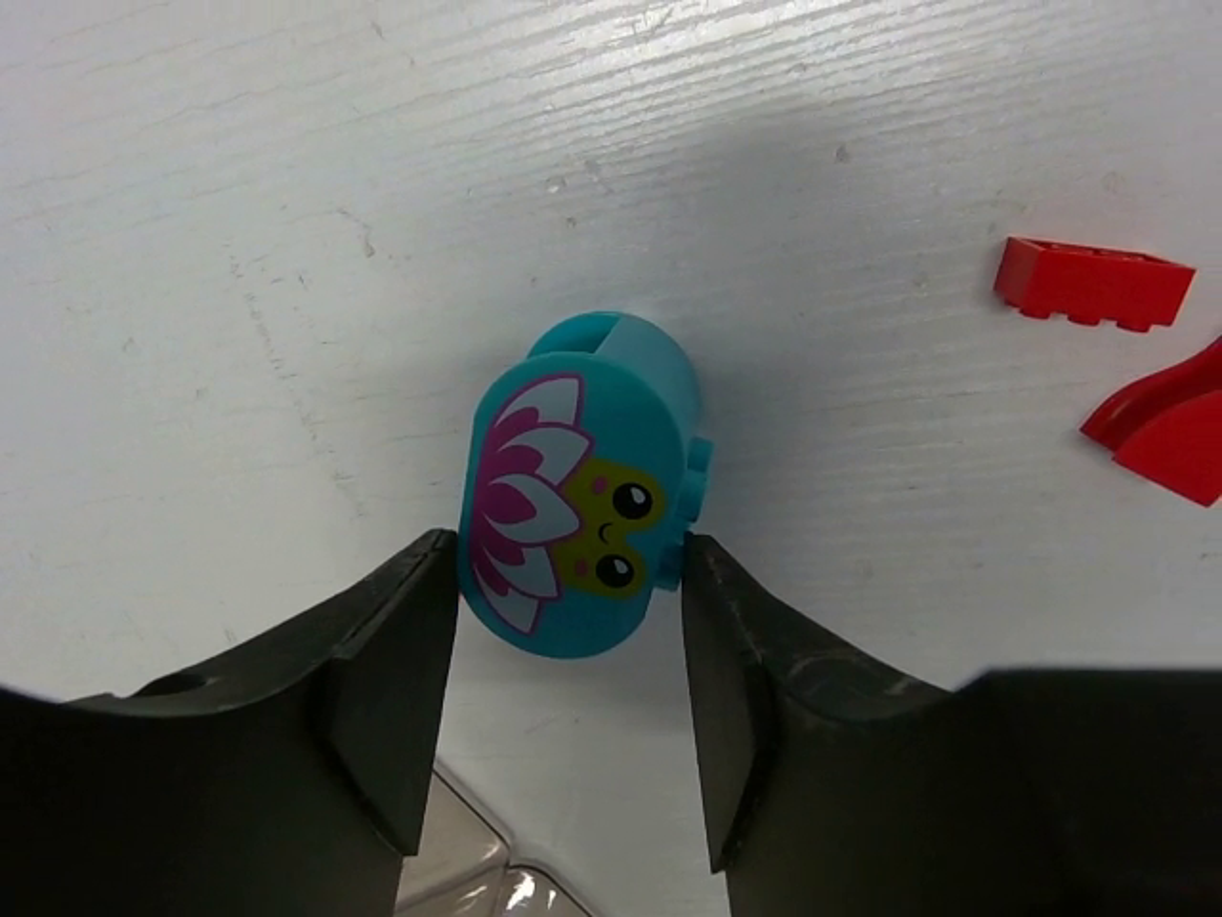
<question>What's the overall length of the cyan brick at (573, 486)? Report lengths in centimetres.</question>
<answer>Roughly 6.9 centimetres</answer>
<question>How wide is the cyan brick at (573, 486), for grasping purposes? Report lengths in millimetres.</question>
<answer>Roughly 43 millimetres</answer>
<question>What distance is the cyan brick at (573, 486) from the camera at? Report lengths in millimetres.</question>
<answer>Roughly 133 millimetres</answer>
